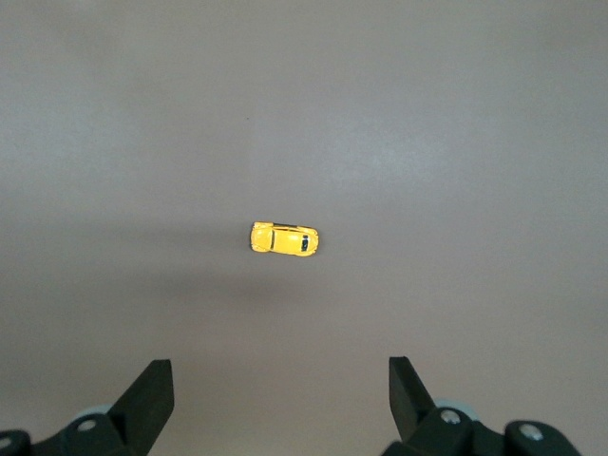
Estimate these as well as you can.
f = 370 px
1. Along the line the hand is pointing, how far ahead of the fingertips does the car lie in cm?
39.3
